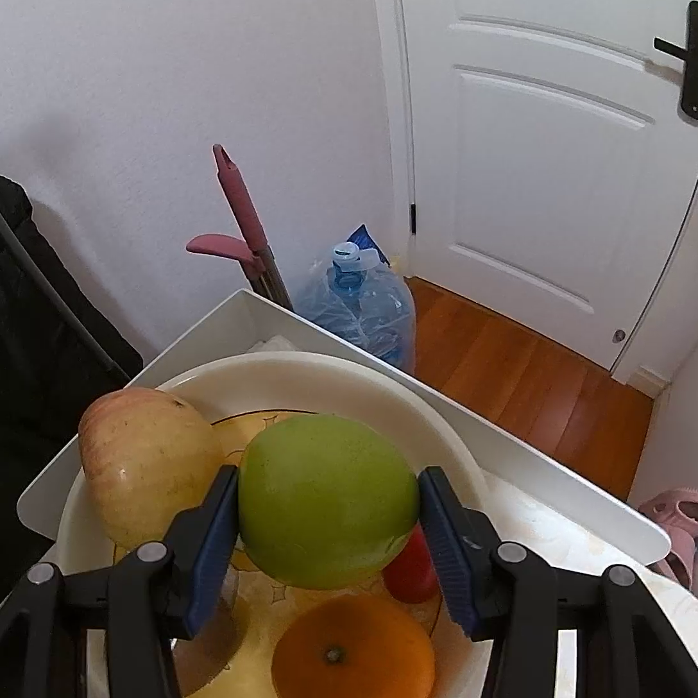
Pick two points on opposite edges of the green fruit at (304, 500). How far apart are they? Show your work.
True size ≈ 4.7 cm
Endpoints: (238, 498), (418, 506)
Size in the image = √((418 - 238)² + (506 - 498)²) = 180 px
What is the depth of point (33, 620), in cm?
4.4
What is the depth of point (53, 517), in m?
0.173
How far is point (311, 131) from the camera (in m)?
0.740
